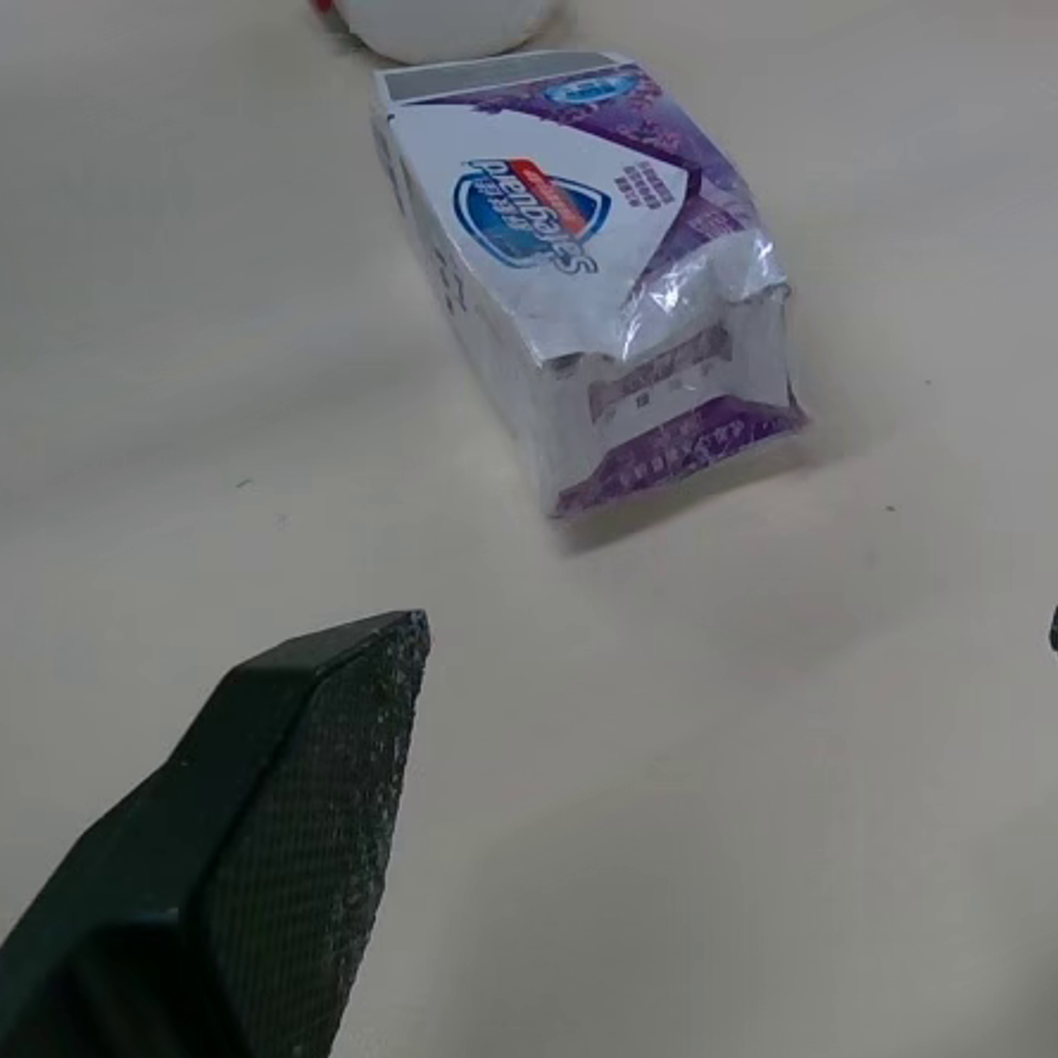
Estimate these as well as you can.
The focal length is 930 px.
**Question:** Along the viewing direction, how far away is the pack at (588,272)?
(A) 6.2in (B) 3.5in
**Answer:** (A)

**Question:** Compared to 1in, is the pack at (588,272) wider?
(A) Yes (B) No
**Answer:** (A)

